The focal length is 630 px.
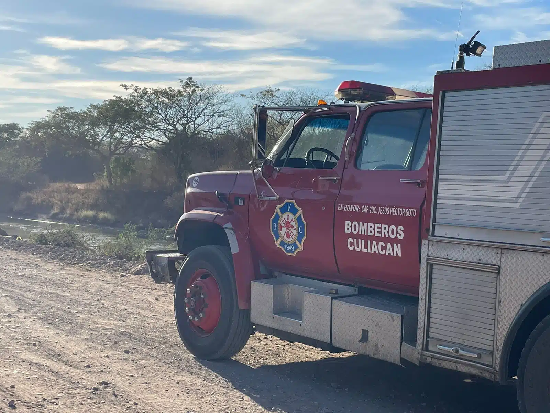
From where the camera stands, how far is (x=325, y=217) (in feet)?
17.3

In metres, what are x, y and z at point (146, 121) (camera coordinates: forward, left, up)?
(40.53, 8.27, 5.48)

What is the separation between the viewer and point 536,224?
3760mm

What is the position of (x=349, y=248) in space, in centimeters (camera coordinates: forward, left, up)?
(509, -60, -34)

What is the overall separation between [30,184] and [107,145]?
7.50 m

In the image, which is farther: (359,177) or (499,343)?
(359,177)

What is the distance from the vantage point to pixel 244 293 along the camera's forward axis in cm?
592

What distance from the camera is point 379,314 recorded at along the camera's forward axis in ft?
15.4

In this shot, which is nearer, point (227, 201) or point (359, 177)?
point (359, 177)

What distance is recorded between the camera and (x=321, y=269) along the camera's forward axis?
5410mm

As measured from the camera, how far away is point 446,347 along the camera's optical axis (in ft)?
13.8

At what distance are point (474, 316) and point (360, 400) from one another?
1.44 m

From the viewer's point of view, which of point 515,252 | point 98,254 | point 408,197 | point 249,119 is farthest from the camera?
point 249,119

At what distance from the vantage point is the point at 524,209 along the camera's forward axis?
12.6 ft

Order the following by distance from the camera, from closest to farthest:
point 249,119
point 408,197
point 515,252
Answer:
point 515,252, point 408,197, point 249,119

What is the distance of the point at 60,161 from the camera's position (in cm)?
5775

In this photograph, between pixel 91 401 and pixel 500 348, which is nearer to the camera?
pixel 500 348

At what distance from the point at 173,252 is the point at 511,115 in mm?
4395

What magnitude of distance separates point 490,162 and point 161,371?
11.3 feet

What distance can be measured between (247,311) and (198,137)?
3433cm

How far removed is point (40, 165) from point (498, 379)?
56.8 m

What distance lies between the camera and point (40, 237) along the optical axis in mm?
15359

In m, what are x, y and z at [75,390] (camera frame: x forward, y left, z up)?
(5.09, 1.62, -1.49)
